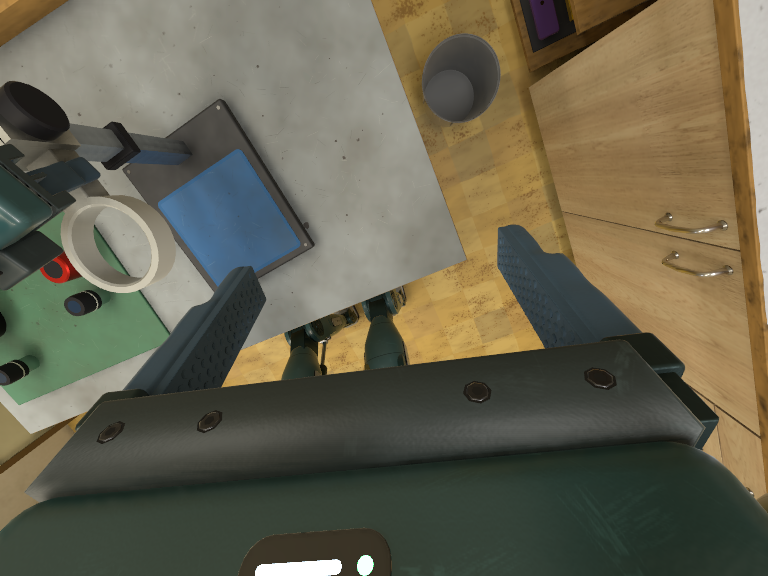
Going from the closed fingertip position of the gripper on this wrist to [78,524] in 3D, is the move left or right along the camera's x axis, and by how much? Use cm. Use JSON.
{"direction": "left", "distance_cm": 4.2}

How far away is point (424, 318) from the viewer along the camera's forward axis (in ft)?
5.16

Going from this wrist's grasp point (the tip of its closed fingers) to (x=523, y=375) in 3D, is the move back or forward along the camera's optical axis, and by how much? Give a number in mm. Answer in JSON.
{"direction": "back", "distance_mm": 93}

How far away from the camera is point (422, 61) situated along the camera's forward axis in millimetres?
1234

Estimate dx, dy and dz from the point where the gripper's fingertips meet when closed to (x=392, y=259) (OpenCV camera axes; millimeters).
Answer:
(19, -38, 408)

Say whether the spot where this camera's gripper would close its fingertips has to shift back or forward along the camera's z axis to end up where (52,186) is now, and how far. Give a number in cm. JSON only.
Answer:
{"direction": "forward", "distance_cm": 10.8}

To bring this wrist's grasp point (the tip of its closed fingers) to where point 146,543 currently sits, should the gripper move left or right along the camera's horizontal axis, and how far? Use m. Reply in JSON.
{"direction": "left", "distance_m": 0.029}

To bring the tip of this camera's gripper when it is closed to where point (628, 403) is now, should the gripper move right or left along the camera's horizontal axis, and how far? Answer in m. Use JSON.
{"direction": "right", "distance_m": 0.043}

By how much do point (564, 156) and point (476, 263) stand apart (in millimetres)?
545

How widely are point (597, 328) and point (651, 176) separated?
882 millimetres

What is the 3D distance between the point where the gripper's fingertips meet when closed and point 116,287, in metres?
0.32

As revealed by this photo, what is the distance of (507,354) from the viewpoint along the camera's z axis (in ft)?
0.21

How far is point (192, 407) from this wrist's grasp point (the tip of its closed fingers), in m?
0.10

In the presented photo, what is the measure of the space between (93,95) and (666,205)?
1086mm

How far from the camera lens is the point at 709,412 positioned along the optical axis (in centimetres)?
6.2

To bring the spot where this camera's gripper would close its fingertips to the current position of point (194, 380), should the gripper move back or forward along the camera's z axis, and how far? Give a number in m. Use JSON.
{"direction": "back", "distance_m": 0.049}

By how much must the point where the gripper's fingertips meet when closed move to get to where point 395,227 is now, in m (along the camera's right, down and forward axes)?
(0.023, -0.089, 0.390)

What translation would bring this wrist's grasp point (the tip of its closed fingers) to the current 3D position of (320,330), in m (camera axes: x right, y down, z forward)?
(-0.205, 0.150, 0.934)

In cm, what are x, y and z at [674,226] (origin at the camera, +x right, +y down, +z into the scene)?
(58.7, -12.4, 66.6)

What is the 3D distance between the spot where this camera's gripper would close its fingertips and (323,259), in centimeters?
42.6
